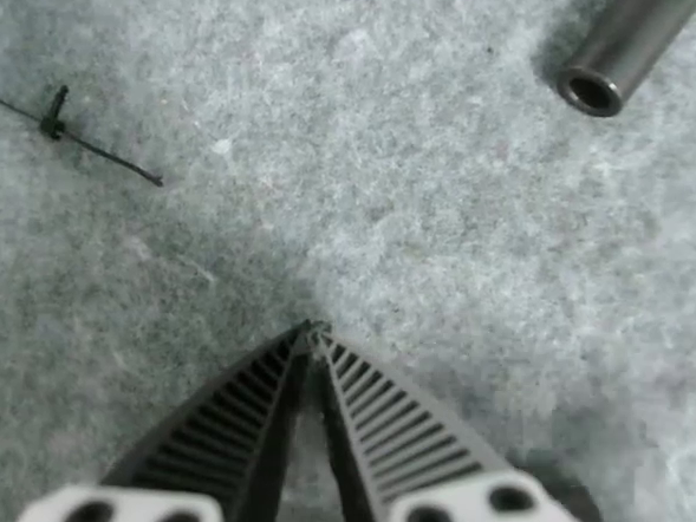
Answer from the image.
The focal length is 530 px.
what depth is the point at (605, 0) at
[centimetres] Just the number.
13.5

how far is it the loose sleeve at (628, 41) to the point at (605, 0)
[centimetres] Just the number.
2.1

Next, the distance between the point at (193, 180) and the point at (560, 418). [centimetres] Just the number.
10.8

How far into the scene is the loose sleeve at (628, 41), counting from the camera, in centimetres? Just the number.
12.1

What distance separates the point at (639, 371) from the point at (18, 465), in centimetres? Just the number.
15.4

From where this photo was taken, how far away is the point at (18, 465), in centimetres? Just the number.
13.2

